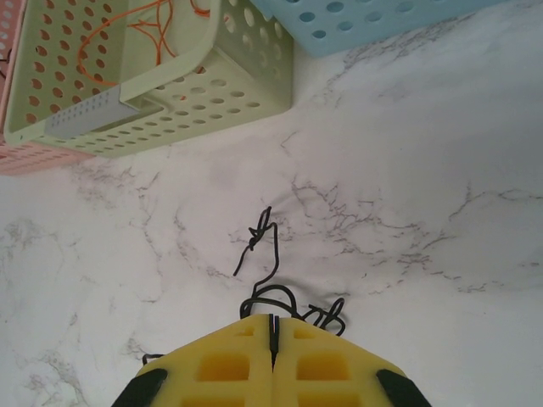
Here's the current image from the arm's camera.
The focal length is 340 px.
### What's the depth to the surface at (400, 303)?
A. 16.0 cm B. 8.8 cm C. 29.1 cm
A

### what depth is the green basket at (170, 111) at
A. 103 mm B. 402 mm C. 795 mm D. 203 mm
D

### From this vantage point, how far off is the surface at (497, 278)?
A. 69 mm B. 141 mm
B

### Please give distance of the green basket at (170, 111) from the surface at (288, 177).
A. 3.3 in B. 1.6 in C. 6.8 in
A

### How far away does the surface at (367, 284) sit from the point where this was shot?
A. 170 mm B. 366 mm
A

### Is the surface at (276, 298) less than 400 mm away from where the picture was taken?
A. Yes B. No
A

